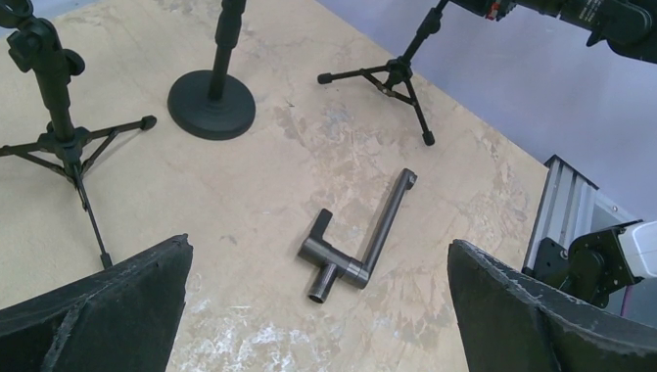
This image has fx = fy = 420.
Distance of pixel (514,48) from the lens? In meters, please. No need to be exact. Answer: 0.67 metres
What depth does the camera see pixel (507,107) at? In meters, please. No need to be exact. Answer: 0.74 metres
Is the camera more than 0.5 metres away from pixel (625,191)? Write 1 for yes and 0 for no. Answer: 1
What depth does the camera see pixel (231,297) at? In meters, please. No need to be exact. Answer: 0.43 metres
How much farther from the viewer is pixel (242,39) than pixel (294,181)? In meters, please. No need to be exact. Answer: 0.11 metres
